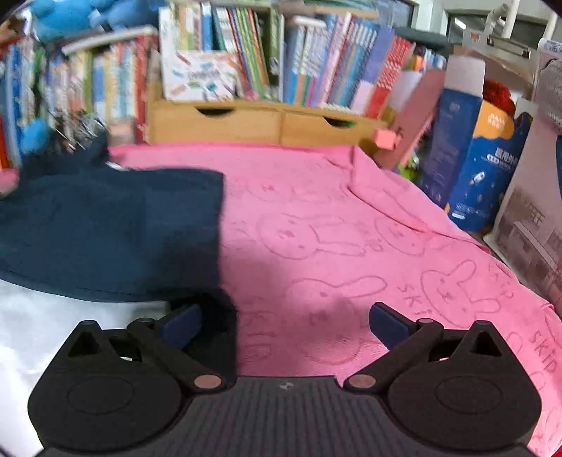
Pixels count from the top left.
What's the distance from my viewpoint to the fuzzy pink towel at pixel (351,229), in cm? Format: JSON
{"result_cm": 28.4}
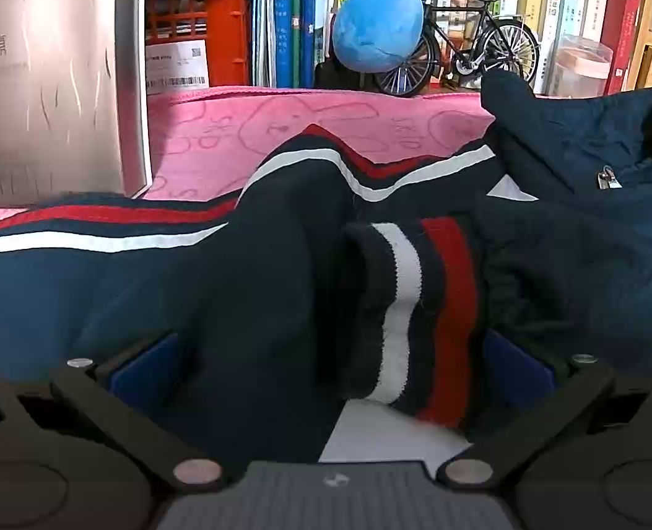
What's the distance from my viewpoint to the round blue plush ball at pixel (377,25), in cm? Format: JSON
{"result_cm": 29.1}
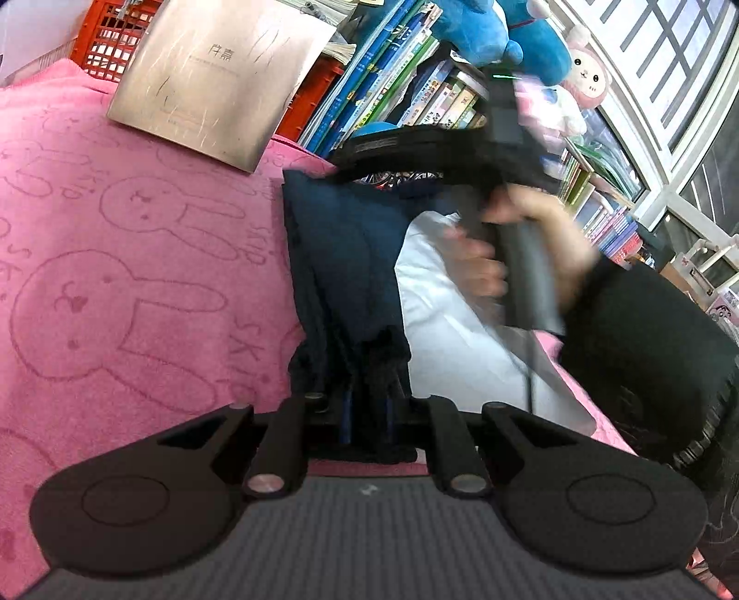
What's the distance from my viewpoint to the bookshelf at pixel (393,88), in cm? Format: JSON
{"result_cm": 41.7}
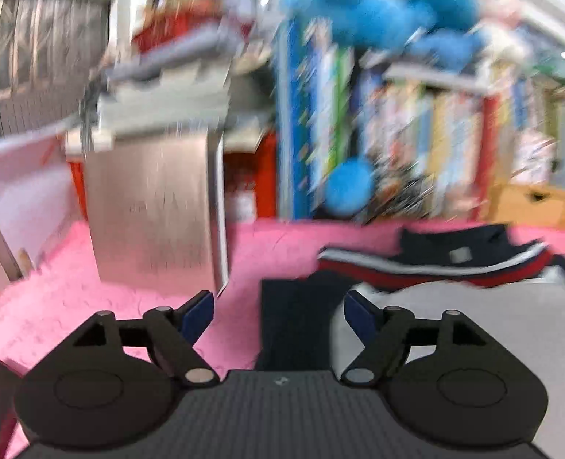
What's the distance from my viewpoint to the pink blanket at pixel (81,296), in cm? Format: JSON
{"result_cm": 25.2}
